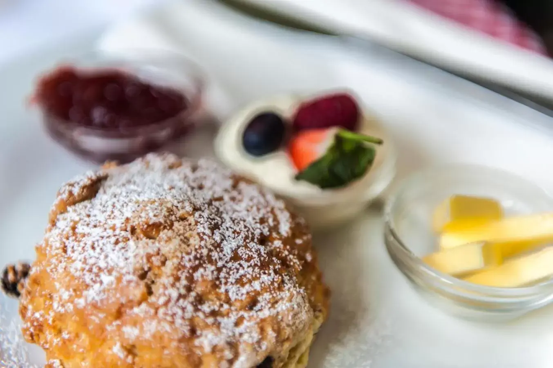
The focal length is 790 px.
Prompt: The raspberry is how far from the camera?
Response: about 0.267 metres

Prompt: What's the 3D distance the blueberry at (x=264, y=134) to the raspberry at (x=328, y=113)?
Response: about 0.023 metres

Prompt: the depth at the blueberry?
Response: about 0.265 metres

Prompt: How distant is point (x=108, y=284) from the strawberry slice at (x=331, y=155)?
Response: about 0.083 metres

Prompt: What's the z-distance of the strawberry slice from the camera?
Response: about 0.254 metres

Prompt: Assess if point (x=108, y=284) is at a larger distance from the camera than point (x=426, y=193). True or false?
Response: false

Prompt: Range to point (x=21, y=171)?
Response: about 0.282 metres

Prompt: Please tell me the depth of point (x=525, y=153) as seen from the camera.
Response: about 0.284 metres

